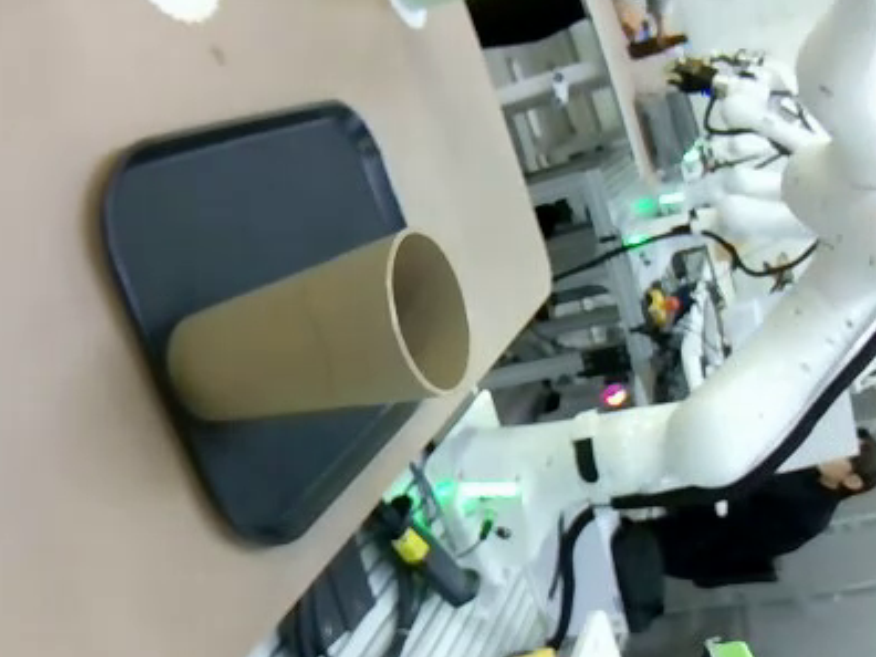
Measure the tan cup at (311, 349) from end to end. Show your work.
Real size ~ 16.5 cm
Edges: (178, 394), (464, 299)
Size in pixels = sqrt((464 - 178)**2 + (394 - 299)**2) = 301 px
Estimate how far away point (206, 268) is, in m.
0.459
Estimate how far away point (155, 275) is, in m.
0.420
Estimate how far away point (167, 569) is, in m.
0.405
